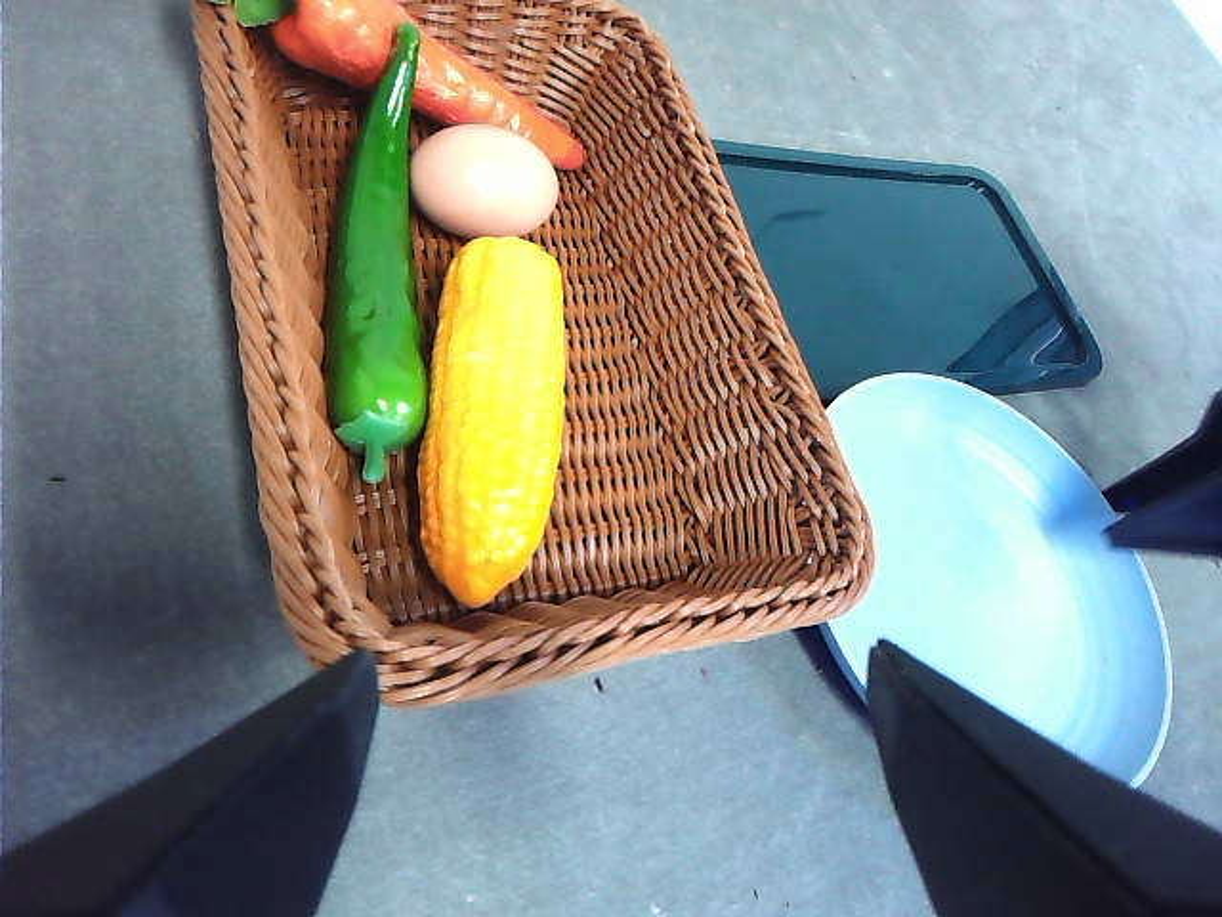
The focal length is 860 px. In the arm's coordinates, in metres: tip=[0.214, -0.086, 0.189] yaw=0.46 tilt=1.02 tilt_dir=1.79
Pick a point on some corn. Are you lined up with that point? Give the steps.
Corn: at (493, 440)
Where the gripper would land, going straight down: (411, 882)
Error right in the picture ~ -0.001 m
Error up in the picture ~ 0.119 m
Picture right, in the arm's axes = (cos(yaw), sin(yaw)) = (cos(0.46), sin(0.46)) = (0.896, 0.444)
Picture up, in the arm's axes = (-sin(yaw), cos(yaw)) = (-0.444, 0.896)
Move = error right * picture right + error up * picture up = -0.001 * (0.896, 0.444) + 0.119 * (-0.444, 0.896) = (-0.054, 0.106) m
Target = tip + move = (0.214, -0.086) + (-0.054, 0.106) = (0.160, 0.020) m
Distance to move = sqrt((-0.054)**2 + 0.106**2) = 0.119 m
Lined up (within 0.02 m)? 0.119 >= 0.02, so no
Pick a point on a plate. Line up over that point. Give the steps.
Plate: at (993, 575)
Where the gripper would land, going straight down: (411, 882)
Error right in the picture ~ 0.254 m
Error up in the picture ~ 0.148 m
Picture right, in the arm's axes = (cos(yaw), sin(yaw)) = (cos(0.46), sin(0.46)) = (0.896, 0.444)
Picture up, in the arm's axes = (-sin(yaw), cos(yaw)) = (-0.444, 0.896)
Move = error right * picture right + error up * picture up = 0.254 * (0.896, 0.444) + 0.148 * (-0.444, 0.896) = (0.162, 0.245) m
Target = tip + move = (0.214, -0.086) + (0.162, 0.245) = (0.376, 0.159) m
Distance to move = sqrt(0.162**2 + 0.245**2) = 0.294 m
Lined up before the move (within 0.02 m)? 0.294 >= 0.02, so no
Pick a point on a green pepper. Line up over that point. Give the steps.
Green pepper: at (377, 287)
Where the gripper would land, going straight down: (411, 882)
Error right in the picture ~ -0.047 m
Error up in the picture ~ 0.175 m
Picture right, in the arm's axes = (cos(yaw), sin(yaw)) = (cos(0.46), sin(0.46)) = (0.896, 0.444)
Picture up, in the arm's axes = (-sin(yaw), cos(yaw)) = (-0.444, 0.896)
Move = error right * picture right + error up * picture up = -0.047 * (0.896, 0.444) + 0.175 * (-0.444, 0.896) = (-0.120, 0.136) m
Target = tip + move = (0.214, -0.086) + (-0.120, 0.136) = (0.094, 0.050) m
Distance to move = sqrt((-0.120)**2 + 0.136**2) = 0.181 m
Lined up before the move (within 0.02 m)? 0.181 >= 0.02, so no
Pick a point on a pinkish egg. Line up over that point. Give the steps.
Pinkish egg: at (482, 182)
Where the gripper would land, going straight down: (411, 882)
Error right in the picture ~ -0.018 m (measured in the arm's xy plane; from this camera angle, the point appears right of the landing spot)
Error up in the picture ~ 0.237 m
Picture right, in the arm's axes = (cos(yaw), sin(yaw)) = (cos(0.46), sin(0.46)) = (0.896, 0.444)
Picture up, in the arm's axes = (-sin(yaw), cos(yaw)) = (-0.444, 0.896)
Move = error right * picture right + error up * picture up = -0.018 * (0.896, 0.444) + 0.237 * (-0.444, 0.896) = (-0.121, 0.204) m
Target = tip + move = (0.214, -0.086) + (-0.121, 0.204) = (0.093, 0.118) m
Distance to move = sqrt((-0.121)**2 + 0.204**2) = 0.237 m
Lined up before the move (within 0.02 m)? 0.237 >= 0.02, so no
